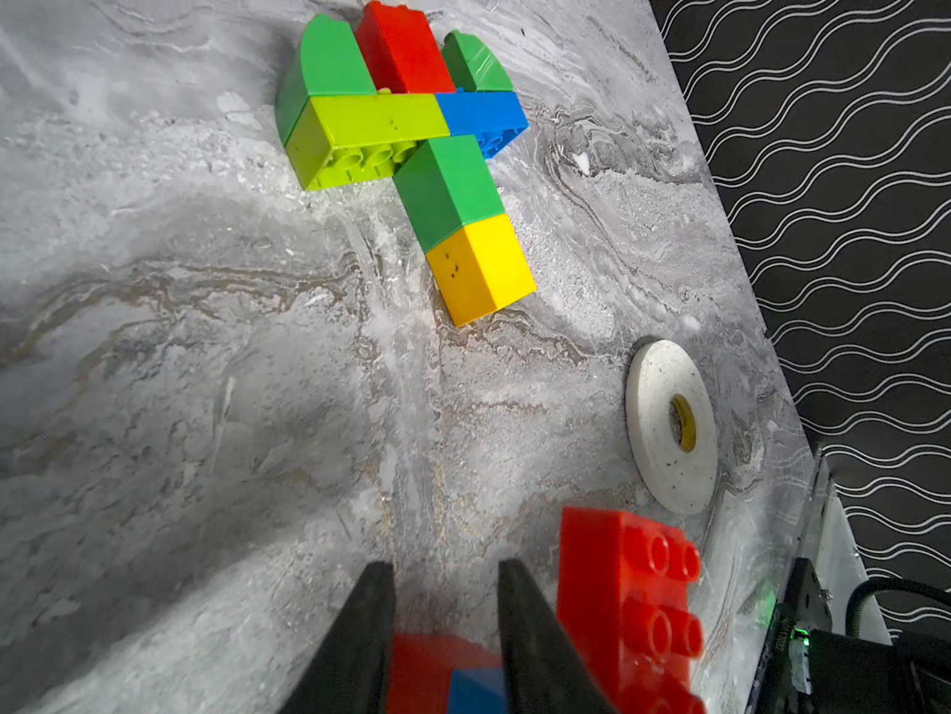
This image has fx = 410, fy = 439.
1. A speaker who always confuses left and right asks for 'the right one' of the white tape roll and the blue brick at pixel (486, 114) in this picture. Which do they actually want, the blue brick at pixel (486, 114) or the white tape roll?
the blue brick
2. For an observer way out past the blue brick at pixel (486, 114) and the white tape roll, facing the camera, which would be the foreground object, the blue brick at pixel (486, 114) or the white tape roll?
the white tape roll
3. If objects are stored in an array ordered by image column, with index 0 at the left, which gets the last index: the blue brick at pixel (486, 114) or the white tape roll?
the white tape roll
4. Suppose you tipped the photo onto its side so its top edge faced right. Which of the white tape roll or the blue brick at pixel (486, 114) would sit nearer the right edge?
the blue brick
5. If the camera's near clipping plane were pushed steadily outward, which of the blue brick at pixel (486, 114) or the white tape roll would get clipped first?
the blue brick
